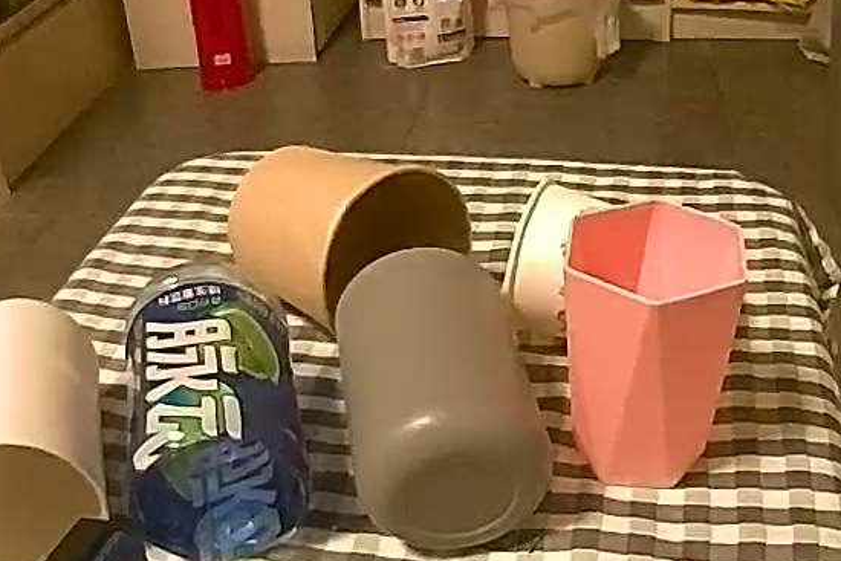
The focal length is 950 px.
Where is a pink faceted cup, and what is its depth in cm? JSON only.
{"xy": [646, 349], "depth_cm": 30.9}
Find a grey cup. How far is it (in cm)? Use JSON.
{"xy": [438, 398], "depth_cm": 30.9}
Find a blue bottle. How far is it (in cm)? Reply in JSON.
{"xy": [214, 433], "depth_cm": 29.1}
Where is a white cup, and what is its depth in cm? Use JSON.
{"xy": [16, 442], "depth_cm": 28.1}
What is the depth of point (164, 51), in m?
2.04
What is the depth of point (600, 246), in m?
0.35
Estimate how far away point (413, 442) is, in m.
0.30
